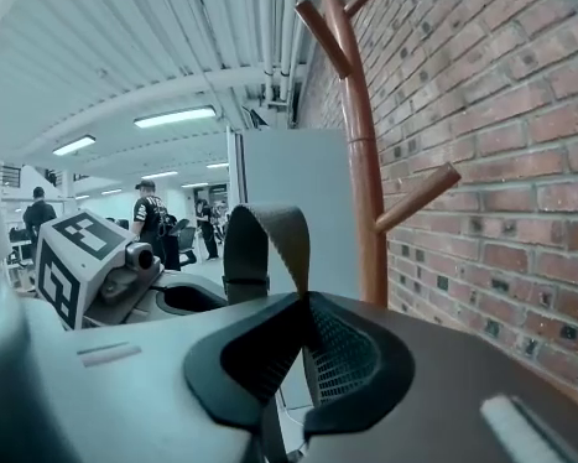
[request] distance camera the coat rack near x=362, y=168
I need it in meters.
[reply] 0.17 m
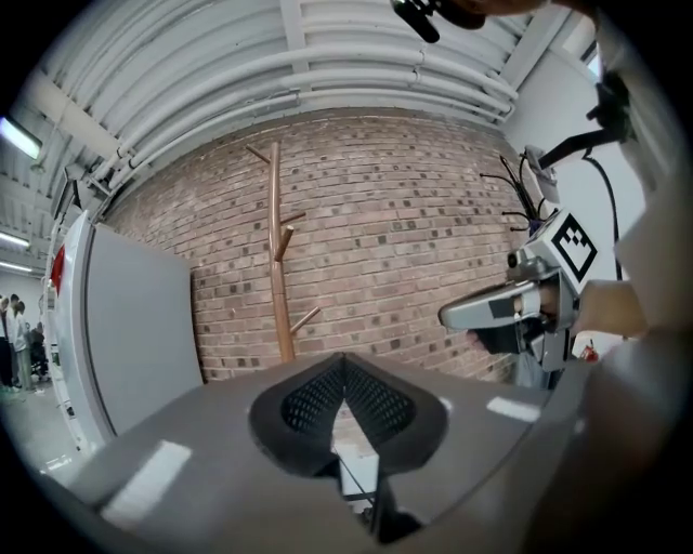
[request] distance camera the rack near x=277, y=259
I need it in meters.
[reply] 0.36 m
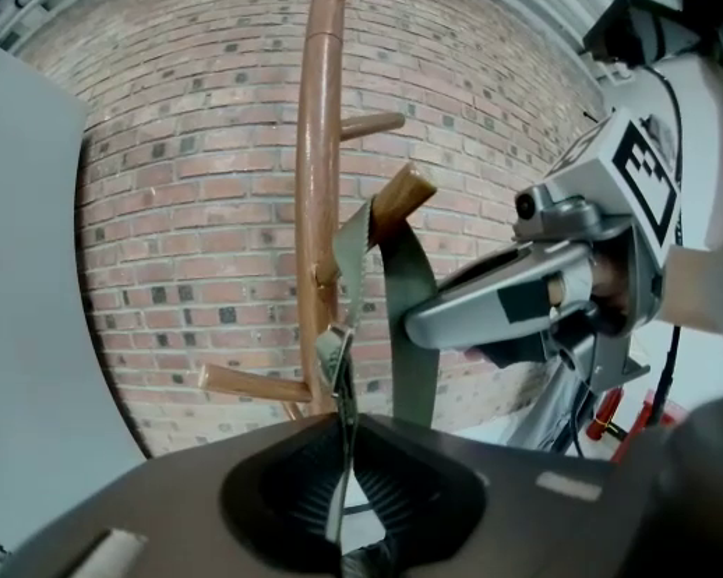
[request] distance camera pixel x=198, y=152
I need it in meters.
[reply] 0.36 m
